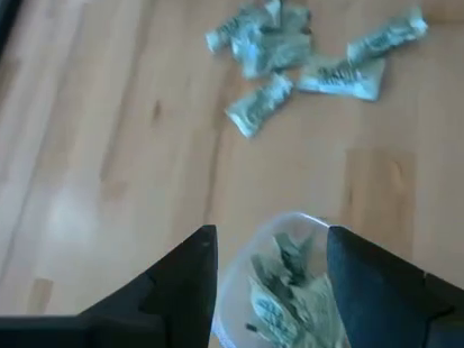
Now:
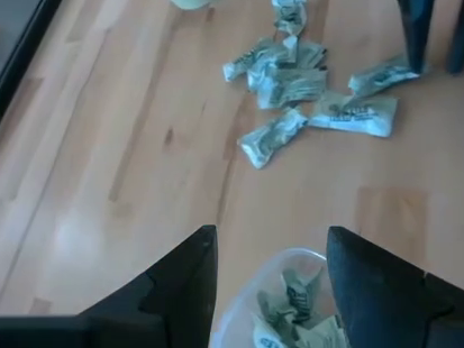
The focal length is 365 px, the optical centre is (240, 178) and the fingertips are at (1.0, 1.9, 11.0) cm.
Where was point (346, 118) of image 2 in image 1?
[335, 82]
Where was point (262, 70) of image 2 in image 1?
[246, 37]
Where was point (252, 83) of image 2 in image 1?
[237, 51]
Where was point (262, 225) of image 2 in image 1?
[254, 193]
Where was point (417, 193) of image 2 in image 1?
[406, 154]
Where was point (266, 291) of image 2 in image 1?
[261, 255]
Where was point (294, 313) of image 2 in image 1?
[290, 275]
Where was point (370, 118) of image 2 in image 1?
[358, 81]
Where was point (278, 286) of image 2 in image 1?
[272, 250]
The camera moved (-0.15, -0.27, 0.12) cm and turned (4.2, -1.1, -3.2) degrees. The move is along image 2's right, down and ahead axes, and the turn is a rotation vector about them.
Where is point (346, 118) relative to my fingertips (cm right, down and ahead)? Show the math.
Same point in image 1: (335, 82)
Lens distortion: small
Without the rotation = (335, 82) rotated by (-4.2, 1.1, 3.2) degrees = (345, 115)
Disparity in y = 115 − 118 = -3 px, too small to triangulate
Estimated depth ≈ 26.2 cm
Right of the camera = (x − centre x) × depth / focal length = (346 − 240) × 26.2 / 365 = 7.6 cm
Down from the camera = (y − centre y) × depth / focal length = (118 − 178) × 26.2 / 365 = -4.3 cm
Offset = (right, down, depth) − fingertips = (7.6, -4.3, 26.2) − (1.0, 1.9, 11.0) = (6.6, -6.2, 15.2) cm
Between the fingers? no
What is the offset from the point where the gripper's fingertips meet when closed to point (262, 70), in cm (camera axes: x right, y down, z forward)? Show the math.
Same point in image 1: (246, 37)
Lens distortion: small
Without the rotation = (246, 37) rotated by (-4.2, 1.1, 3.2) degrees = (260, 68)
Disparity in x = 260 − 262 = -2 px, too small to triangulate
Estimated depth ≈ 30.2 cm
Right of the camera = (x − centre x) × depth / focal length = (262 − 240) × 30.2 / 365 = 1.8 cm
Down from the camera = (y − centre y) × depth / focal length = (70 − 178) × 30.2 / 365 = -8.9 cm
Offset = (right, down, depth) − fingertips = (1.8, -8.9, 30.2) − (1.0, 1.9, 11.0) = (0.8, -10.8, 19.2) cm
Between the fingers? no
